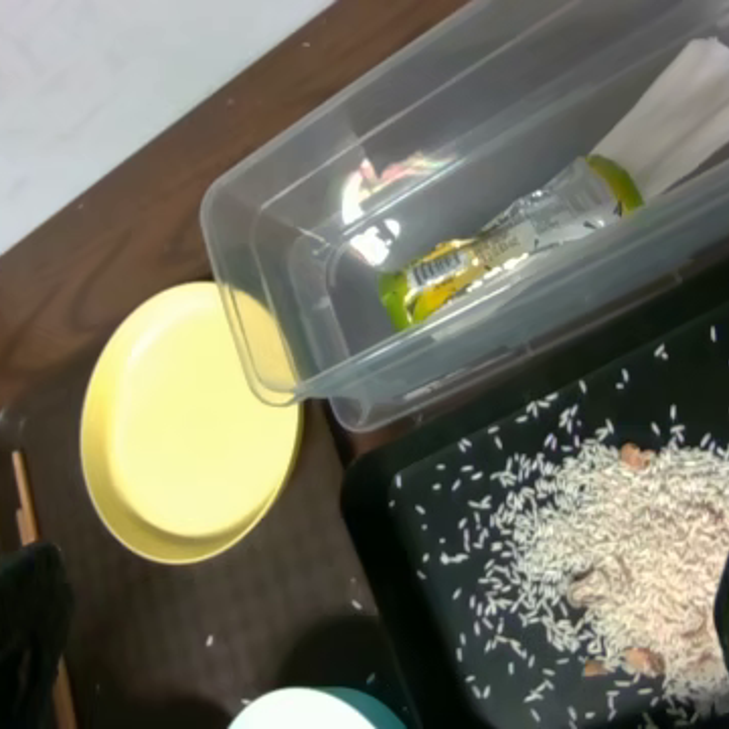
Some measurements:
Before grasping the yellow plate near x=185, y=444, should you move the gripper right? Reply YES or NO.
NO

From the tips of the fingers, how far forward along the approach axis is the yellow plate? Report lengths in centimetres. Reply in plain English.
Looks like 31.3 centimetres.

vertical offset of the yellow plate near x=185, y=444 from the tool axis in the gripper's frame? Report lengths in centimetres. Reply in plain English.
Move 16.7 centimetres down.

